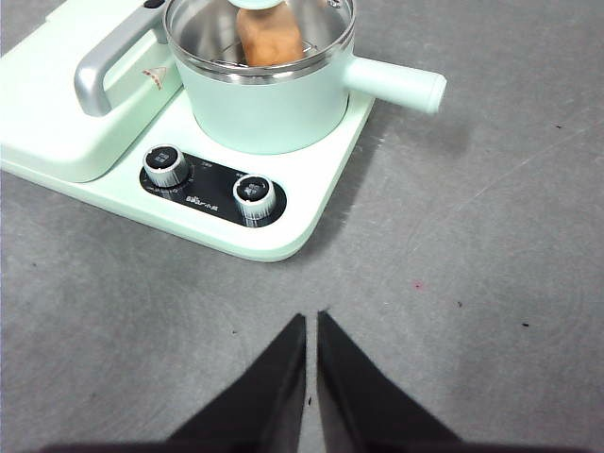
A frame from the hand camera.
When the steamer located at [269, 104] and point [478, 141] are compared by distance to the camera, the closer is the steamer located at [269, 104].
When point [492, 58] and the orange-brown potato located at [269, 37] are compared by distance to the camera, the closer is the orange-brown potato located at [269, 37].
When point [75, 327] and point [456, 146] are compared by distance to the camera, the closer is point [75, 327].
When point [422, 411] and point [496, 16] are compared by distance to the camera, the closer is point [422, 411].
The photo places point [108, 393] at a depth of 327 mm.
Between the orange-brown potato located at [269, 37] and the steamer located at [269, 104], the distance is 60 mm.
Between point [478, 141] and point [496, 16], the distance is 239 mm.
